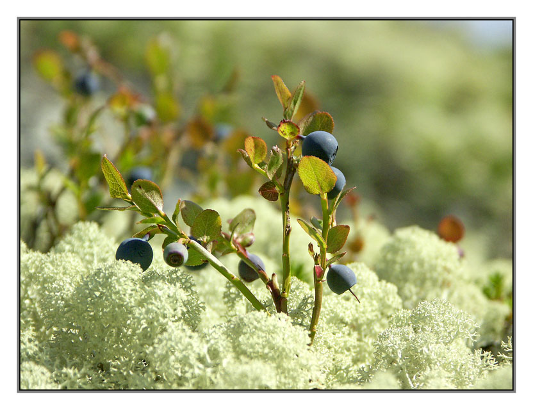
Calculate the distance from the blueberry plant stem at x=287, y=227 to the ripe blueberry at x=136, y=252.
My estimate is 3.3cm.
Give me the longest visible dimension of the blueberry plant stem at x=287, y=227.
It's 3.6cm long.
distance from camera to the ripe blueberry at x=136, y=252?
Maybe 17.5cm.
